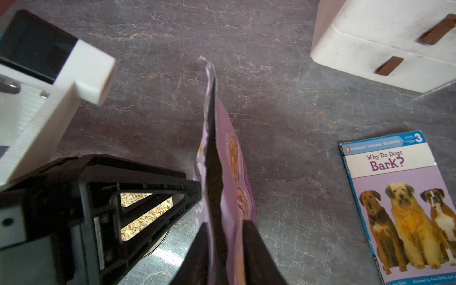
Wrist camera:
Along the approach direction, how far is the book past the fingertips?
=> 14.6 centimeters
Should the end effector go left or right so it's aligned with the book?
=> Right
